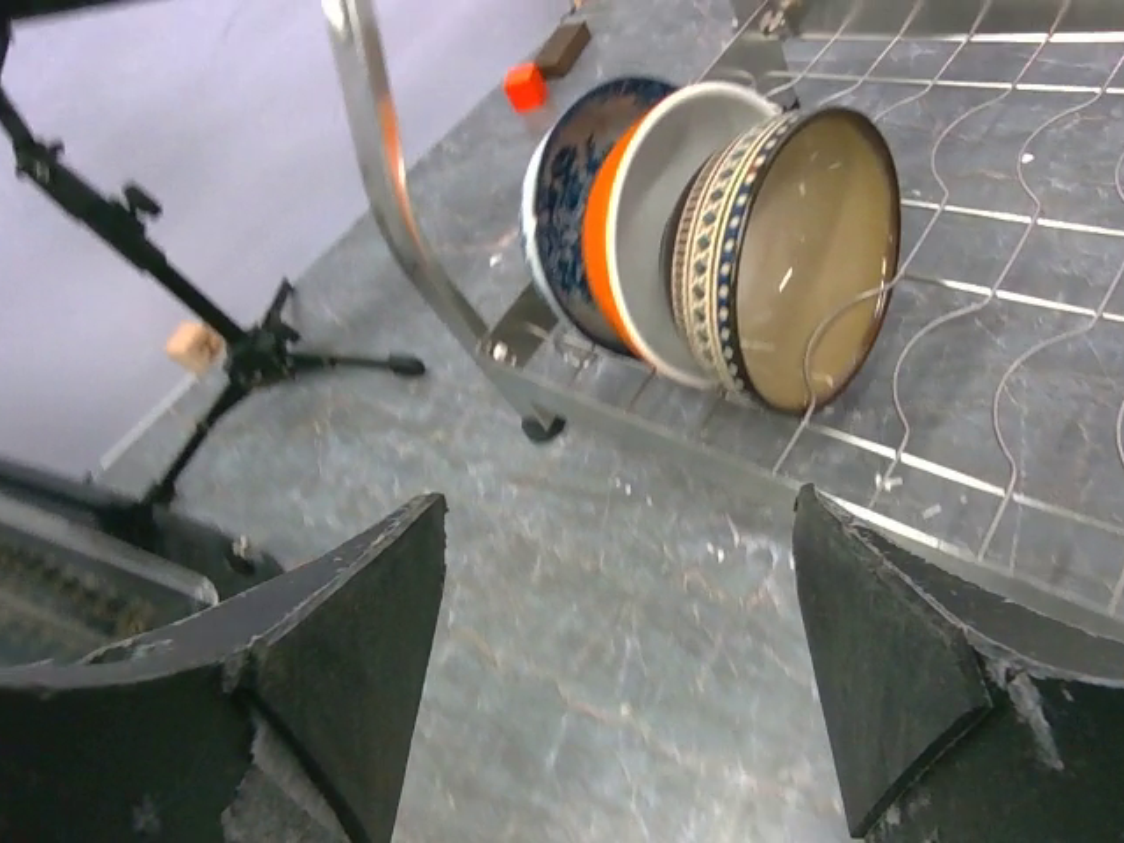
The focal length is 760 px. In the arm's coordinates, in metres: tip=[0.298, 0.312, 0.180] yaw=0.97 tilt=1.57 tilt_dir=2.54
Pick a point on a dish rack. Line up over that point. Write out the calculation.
Dish rack: pixel (1098, 429)
Going straight down, the gripper lands at: (786, 745)
Error right in the picture ≈ 0.137 m
Error up in the picture ≈ 0.104 m
Picture right, in the arm's axes = (cos(yaw), sin(yaw)) = (cos(0.97), sin(0.97)) = (0.565, 0.825)
Picture up, in the arm's axes = (-sin(yaw), cos(yaw)) = (-0.825, 0.565)
Move = error right × picture right + error up × picture up = 0.137 × (0.565, 0.825) + 0.104 × (-0.825, 0.565) = (-0.008, 0.172) m
Target = tip + move = (0.298, 0.312) + (-0.008, 0.172) = (0.290, 0.484) m
Distance to move = √((-0.008)² + 0.172²) = 0.172 m
Already lined up (within 0.02 m)? 0.172 ≥ 0.02, so no
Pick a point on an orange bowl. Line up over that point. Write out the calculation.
Orange bowl: pixel (596, 206)
Going straight down, the gripper lands at: (786, 745)
Error right in the picture ≈ -0.023 m
Error up in the picture ≈ 0.156 m
Picture right, in the arm's axes = (cos(yaw), sin(yaw)) = (cos(0.97), sin(0.97)) = (0.565, 0.825)
Picture up, in the arm's axes = (-sin(yaw), cos(yaw)) = (-0.825, 0.565)
Move = error right × picture right + error up × picture up = -0.023 × (0.565, 0.825) + 0.156 × (-0.825, 0.565) = (-0.142, 0.069) m
Target = tip + move = (0.298, 0.312) + (-0.142, 0.069) = (0.156, 0.381) m
Distance to move = √((-0.142)² + 0.069²) = 0.158 m
Already lined up (within 0.02 m)? 0.158 ≥ 0.02, so no
